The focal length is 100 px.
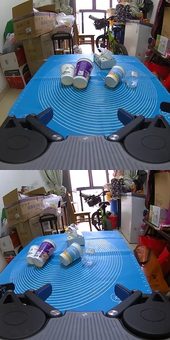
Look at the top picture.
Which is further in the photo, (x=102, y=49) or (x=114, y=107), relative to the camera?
(x=102, y=49)

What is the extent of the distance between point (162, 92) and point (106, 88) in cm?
25.6

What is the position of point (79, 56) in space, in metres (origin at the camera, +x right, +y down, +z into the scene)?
(-0.039, -0.197, 0.652)

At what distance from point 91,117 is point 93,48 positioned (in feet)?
5.94

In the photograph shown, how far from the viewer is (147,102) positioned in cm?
29.2

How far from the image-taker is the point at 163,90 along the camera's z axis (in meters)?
0.34

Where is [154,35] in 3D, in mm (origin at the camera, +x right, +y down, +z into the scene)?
(920, -654, 924)

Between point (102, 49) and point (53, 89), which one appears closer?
point (53, 89)

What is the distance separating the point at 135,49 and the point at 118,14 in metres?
0.89

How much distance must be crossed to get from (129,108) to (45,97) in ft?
0.94

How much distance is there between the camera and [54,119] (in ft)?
0.84

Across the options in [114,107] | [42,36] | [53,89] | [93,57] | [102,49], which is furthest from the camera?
[42,36]

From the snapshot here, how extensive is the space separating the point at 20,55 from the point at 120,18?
73.11 inches

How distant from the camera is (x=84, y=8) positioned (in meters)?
2.21

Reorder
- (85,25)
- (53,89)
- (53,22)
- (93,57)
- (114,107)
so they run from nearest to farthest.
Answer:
(114,107) < (53,89) < (93,57) < (53,22) < (85,25)

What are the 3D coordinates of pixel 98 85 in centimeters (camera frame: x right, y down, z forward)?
(5.2, 0.1, 38.2)

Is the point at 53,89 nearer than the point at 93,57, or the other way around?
the point at 53,89

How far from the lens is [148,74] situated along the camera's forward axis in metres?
0.45

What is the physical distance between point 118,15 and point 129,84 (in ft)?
6.20

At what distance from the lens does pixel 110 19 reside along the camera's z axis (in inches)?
49.86

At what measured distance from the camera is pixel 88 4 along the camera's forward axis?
2122mm

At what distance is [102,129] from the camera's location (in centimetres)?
22.9

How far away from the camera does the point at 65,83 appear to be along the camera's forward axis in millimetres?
372
